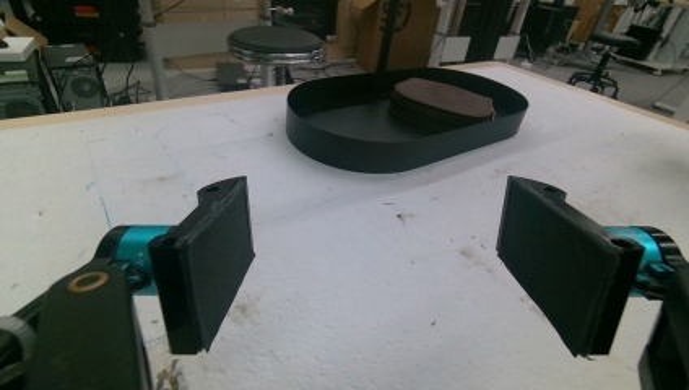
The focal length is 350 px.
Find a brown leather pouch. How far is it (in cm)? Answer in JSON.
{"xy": [431, 104], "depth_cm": 36.5}
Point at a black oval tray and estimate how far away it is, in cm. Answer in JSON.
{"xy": [333, 137], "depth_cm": 28.3}
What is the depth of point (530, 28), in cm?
350.8
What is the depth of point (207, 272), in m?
0.077
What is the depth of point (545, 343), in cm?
18.1
